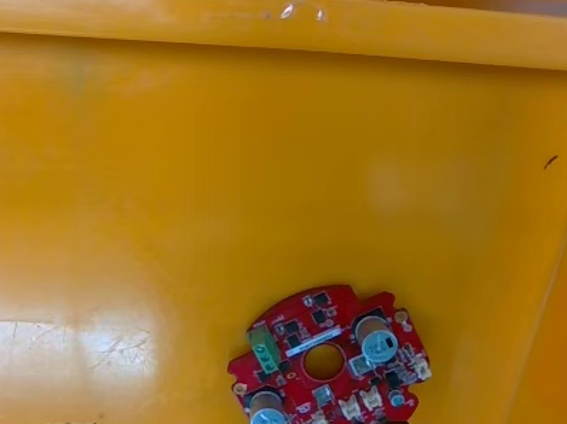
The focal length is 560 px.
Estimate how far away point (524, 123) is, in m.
0.237
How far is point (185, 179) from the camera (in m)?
0.235
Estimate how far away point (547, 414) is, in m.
0.275
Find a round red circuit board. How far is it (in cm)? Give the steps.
Location: (309, 397)
Opposite edges: (245, 413), (415, 329)
Span in the image = √((415 - 245)² + (413 - 329)²) = 190 px
Physical span ≈ 8.9 cm
Depth = focal length · physical span / span in the image = 560 · 8.9 / 190 = 26.2 cm
